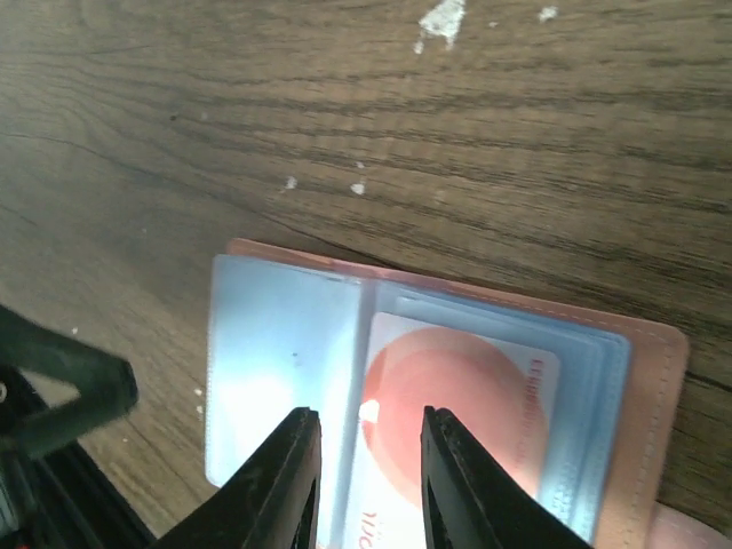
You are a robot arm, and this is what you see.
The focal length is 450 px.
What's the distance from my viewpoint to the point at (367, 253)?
15 cm.
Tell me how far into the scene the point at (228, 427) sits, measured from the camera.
18 cm.
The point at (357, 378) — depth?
14 cm.
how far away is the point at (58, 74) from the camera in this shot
31 cm.
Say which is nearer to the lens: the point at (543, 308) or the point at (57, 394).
The point at (543, 308).
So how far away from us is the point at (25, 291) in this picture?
35 cm.
